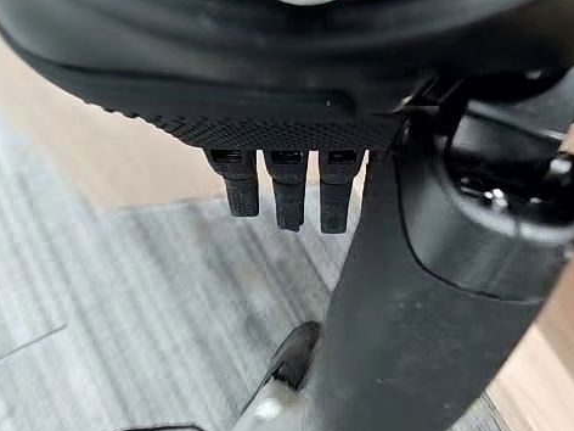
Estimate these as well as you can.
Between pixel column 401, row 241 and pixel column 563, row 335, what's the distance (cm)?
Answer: 66.5 cm.
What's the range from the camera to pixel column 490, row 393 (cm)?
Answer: 58.4 cm.
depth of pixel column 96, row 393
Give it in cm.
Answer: 57.6 cm.
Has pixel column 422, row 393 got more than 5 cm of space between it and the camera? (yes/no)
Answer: Yes.
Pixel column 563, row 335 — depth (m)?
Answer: 0.550 m.
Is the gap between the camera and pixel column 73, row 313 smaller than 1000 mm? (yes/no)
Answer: Yes.
